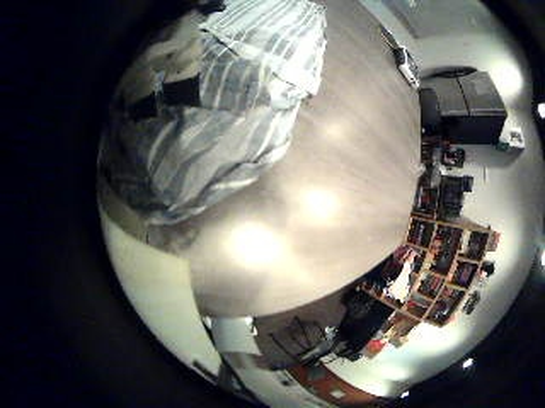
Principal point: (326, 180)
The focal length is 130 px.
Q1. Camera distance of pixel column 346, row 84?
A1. 19.3 centimetres.

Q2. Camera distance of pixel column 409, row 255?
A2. 104.3 centimetres.

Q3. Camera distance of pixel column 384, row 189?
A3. 28.6 centimetres.

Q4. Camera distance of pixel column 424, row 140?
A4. 156.0 centimetres.

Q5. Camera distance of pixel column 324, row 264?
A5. 19.2 centimetres.

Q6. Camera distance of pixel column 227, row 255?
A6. 10.6 centimetres.

